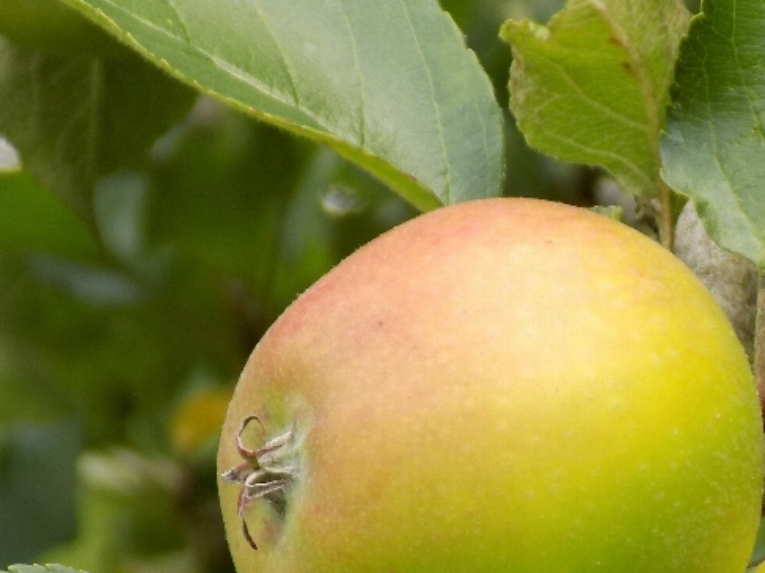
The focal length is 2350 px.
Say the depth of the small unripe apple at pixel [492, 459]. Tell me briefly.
About 26.1 cm.
